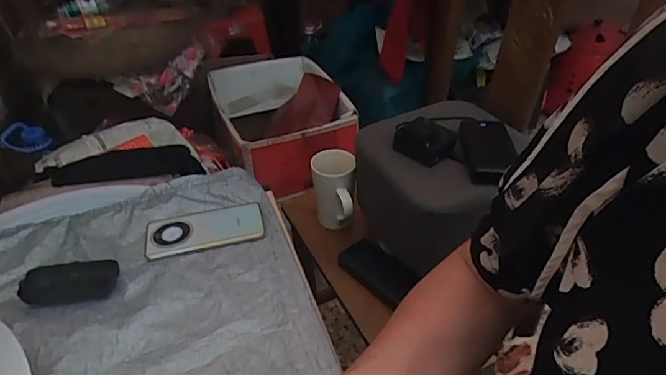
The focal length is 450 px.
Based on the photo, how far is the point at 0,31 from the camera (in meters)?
1.104

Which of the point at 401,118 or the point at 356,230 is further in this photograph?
the point at 356,230

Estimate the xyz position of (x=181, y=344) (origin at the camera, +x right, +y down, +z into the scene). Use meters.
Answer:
(-0.167, 0.174, 0.502)

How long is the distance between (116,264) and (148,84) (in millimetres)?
743

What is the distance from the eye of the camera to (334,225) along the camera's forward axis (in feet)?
2.927

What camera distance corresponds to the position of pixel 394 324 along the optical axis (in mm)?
370

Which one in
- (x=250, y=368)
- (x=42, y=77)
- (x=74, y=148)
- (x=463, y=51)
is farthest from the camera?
(x=463, y=51)

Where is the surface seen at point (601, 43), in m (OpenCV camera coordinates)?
(1.260, -0.675, 2.129)

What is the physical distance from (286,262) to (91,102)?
2.751 ft

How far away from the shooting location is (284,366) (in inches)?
19.03

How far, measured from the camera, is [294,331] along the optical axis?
1.686ft

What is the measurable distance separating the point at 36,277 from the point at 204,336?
0.232 m

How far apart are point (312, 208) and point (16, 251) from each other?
51.8 centimetres

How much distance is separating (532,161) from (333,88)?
4.176ft

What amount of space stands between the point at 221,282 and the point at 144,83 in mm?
801

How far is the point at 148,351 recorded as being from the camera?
0.495m

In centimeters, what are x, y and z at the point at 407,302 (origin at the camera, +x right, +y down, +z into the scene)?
(6.5, 10.0, 39.4)

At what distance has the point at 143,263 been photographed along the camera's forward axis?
1.967 ft

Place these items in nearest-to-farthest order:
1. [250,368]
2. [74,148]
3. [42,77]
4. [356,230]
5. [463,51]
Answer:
[250,368] < [356,230] < [74,148] < [42,77] < [463,51]

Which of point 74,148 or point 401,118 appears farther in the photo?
point 74,148

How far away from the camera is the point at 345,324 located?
4.072 feet

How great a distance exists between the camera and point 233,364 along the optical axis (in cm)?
48.6
